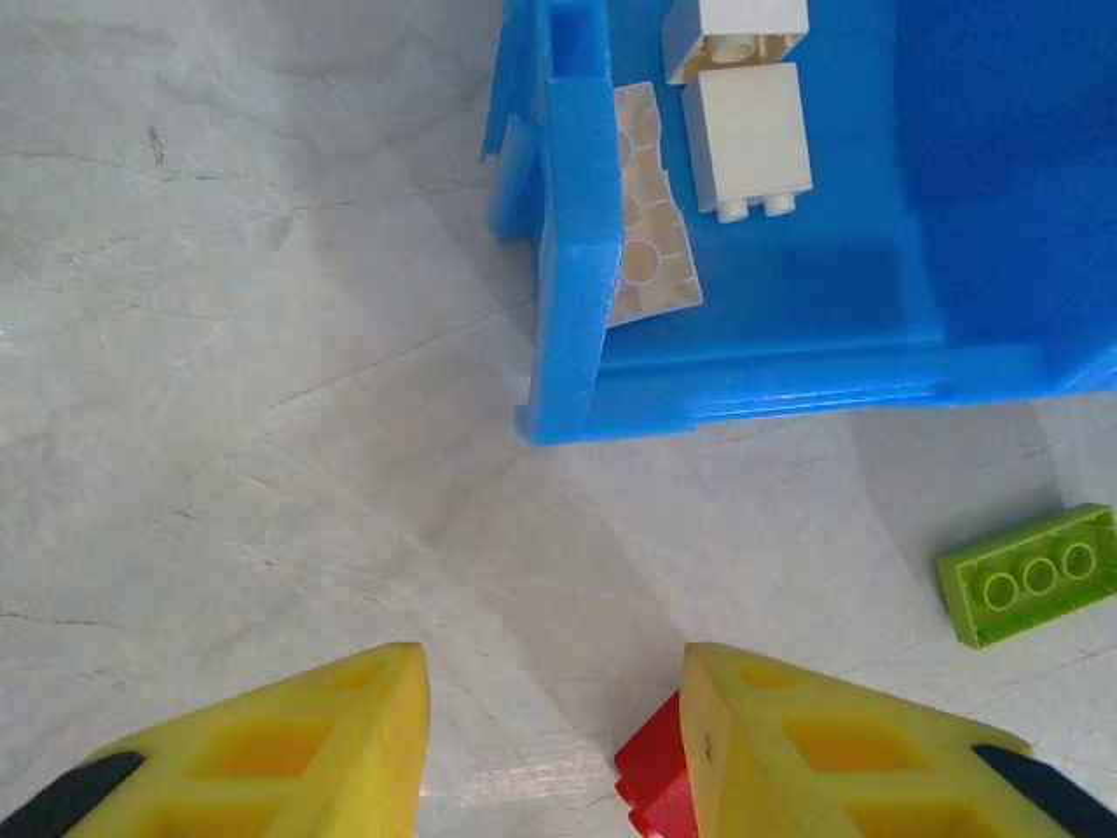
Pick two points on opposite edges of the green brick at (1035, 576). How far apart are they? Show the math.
True size ≈ 3.4 cm
Opposite edges: (1018, 529), (1051, 619)
Apparent size = √((1051 − 1018)² + (619 − 529)²) = 96 px
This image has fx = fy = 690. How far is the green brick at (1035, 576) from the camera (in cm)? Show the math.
Depth = focal length × true size / apparent size = 690 × 3.4 / 96 = 24.4 cm
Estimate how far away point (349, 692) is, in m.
0.07
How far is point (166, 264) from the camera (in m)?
0.20
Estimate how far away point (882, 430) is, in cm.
23.6
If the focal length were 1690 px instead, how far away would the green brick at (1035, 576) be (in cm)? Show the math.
Depth = focal length × true size / apparent size = 1690 × 3.4 / 96 = 59.9 cm
